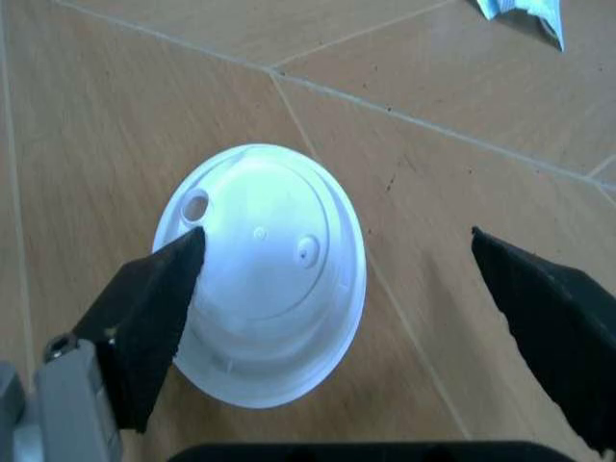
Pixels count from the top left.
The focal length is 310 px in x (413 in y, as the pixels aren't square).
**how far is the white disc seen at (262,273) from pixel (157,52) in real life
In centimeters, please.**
14.6

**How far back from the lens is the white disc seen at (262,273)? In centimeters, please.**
13.4

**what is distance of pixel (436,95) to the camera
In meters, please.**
0.207

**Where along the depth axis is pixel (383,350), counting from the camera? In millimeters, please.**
138

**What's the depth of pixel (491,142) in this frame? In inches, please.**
7.6

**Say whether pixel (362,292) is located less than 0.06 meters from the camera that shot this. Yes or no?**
No

